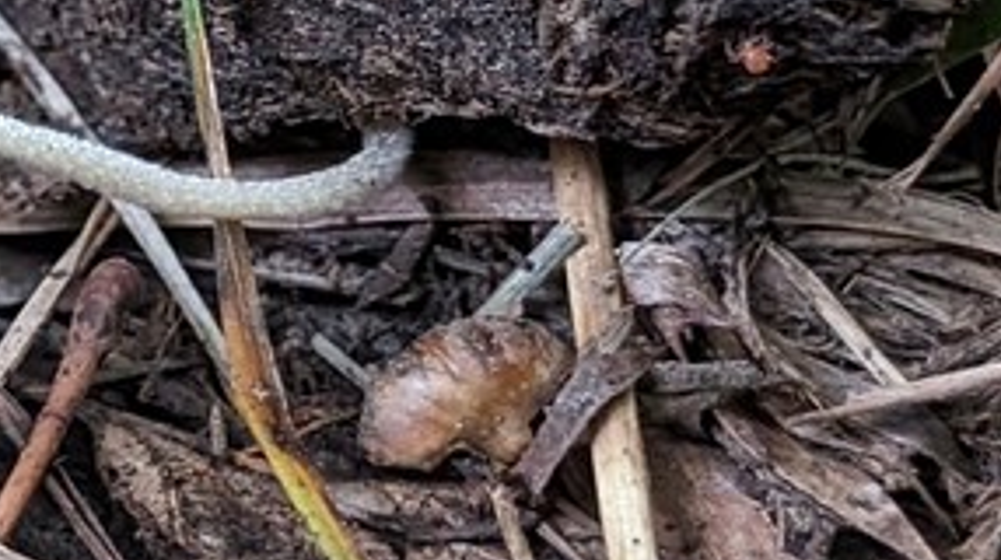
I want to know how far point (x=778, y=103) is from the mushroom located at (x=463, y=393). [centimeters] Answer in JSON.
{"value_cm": 2.1}
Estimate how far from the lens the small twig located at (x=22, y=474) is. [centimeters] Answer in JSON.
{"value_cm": 16.3}
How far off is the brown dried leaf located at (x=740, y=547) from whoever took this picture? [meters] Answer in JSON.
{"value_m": 0.158}
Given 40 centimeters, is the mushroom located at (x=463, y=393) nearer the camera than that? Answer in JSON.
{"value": true}
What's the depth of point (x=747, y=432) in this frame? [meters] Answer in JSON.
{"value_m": 0.161}
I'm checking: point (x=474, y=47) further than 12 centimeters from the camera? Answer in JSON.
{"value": true}
